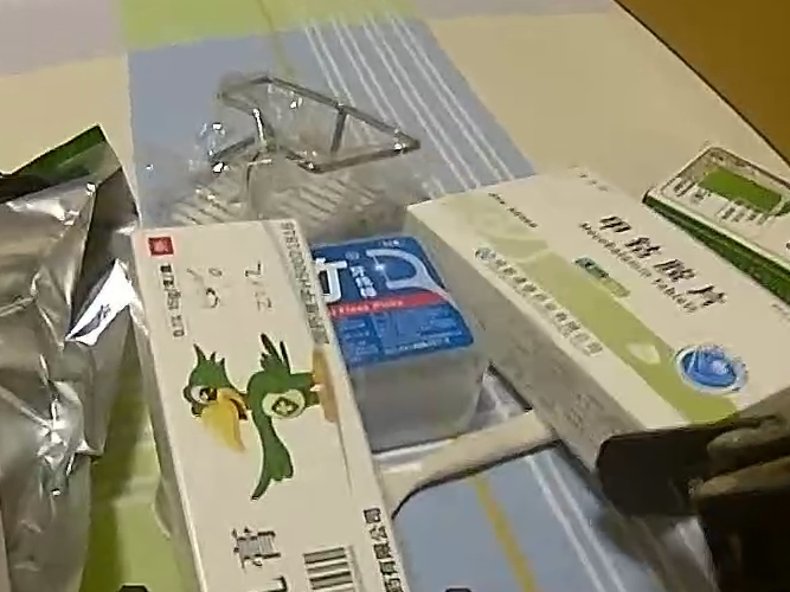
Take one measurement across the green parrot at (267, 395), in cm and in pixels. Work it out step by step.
Real size ≈ 2.2 cm
Edges: (214, 433), (300, 372)
Size in the image = √((300 - 214)² + (433 - 372)²) = 105 px
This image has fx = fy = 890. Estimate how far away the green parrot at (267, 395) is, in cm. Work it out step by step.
Depth = focal length · real size / size in the image = 890 · 2.2 / 105 = 18.6 cm
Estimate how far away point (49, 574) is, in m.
0.166
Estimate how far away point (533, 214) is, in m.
0.254
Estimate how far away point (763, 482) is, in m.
0.127
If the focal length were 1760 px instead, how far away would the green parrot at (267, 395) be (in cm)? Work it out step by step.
Depth = focal length · real size / size in the image = 1760 · 2.2 / 105 = 36.9 cm
